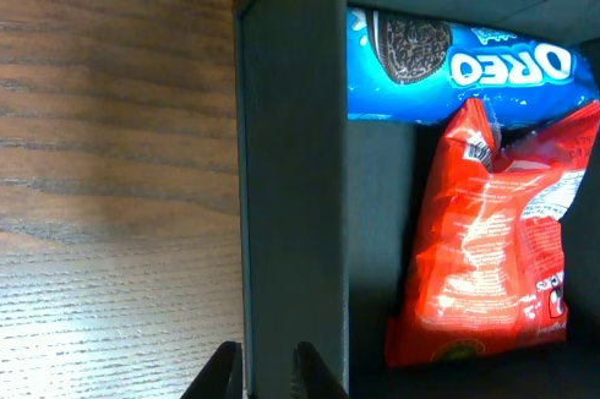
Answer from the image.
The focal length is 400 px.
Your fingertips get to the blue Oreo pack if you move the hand 65 mm right, 59 mm up and 99 mm forward.
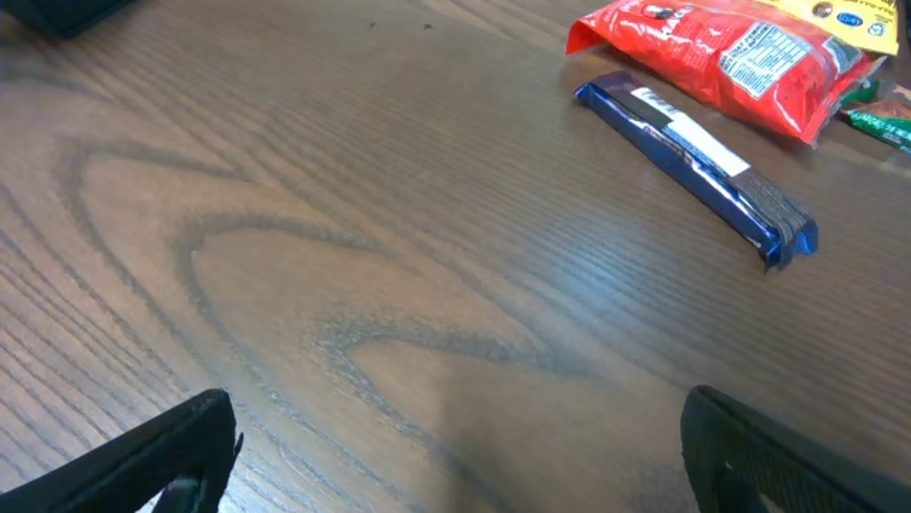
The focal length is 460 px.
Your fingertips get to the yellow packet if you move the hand 264 mm right, 84 mm up and 257 mm forward.
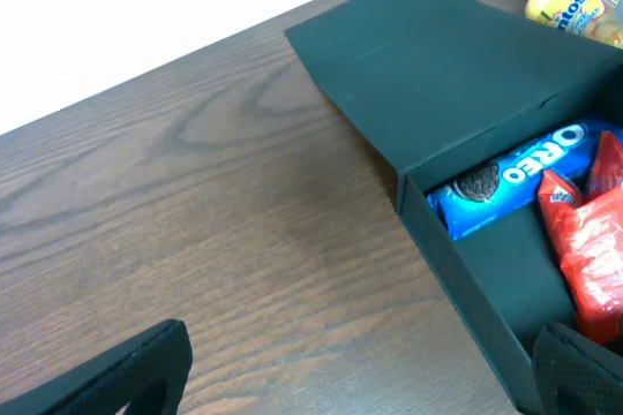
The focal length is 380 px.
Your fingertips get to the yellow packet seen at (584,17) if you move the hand 204 mm right, 79 mm up and 305 mm forward.
